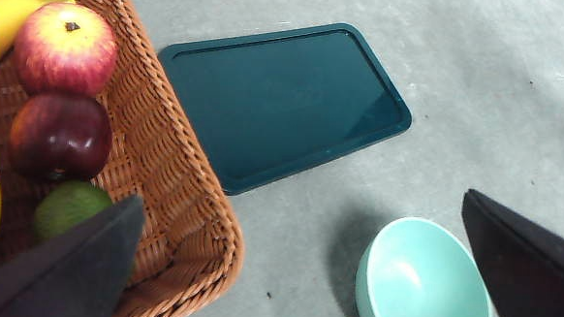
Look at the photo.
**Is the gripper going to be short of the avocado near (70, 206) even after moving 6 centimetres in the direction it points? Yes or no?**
Yes

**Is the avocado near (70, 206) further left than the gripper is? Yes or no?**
Yes

